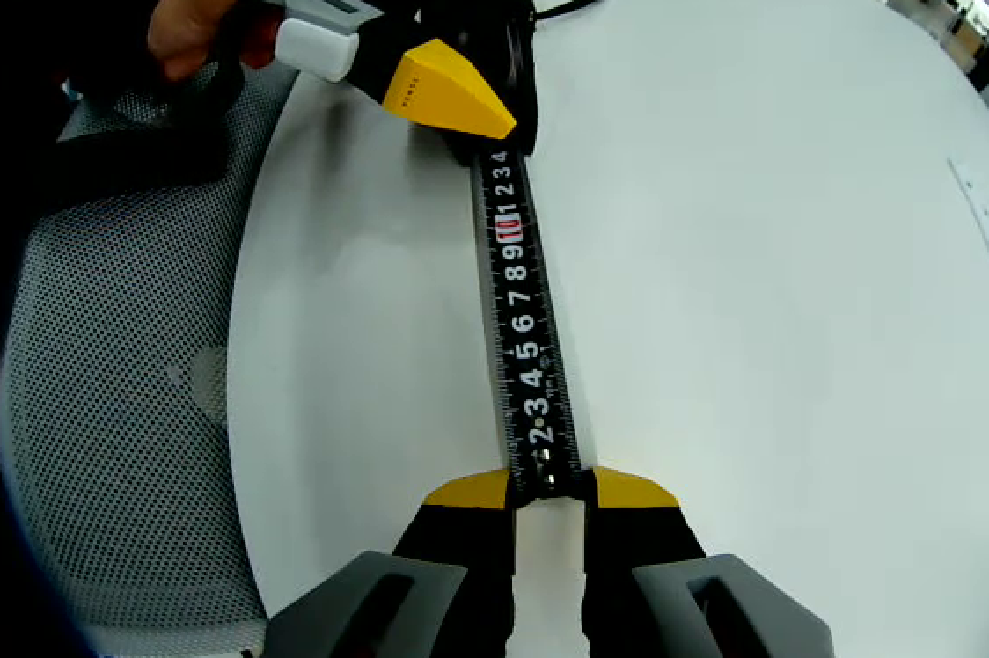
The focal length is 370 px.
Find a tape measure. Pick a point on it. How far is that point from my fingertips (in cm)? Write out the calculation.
Where the fingertips would meet: pixel (562, 453), depth ≈ 12.5 cm
Tape measure: pixel (530, 380), depth ≈ 11.7 cm
Ahead = object depth - fingertip depth = 11.7 - 12.5 = -0.8 cm
Right of the fingertips ≈ -1.1 cm
Down from the fingertips ≈ -3.0 cm
Total distance = sqrt(ahead^2 + right^2 + down^2) = sqrt((-0.8)^2 + (-1.1)^2 + (-3.0)^2) = 3.3 cm
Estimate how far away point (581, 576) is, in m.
0.106
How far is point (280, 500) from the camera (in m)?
0.124
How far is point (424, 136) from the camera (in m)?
0.186
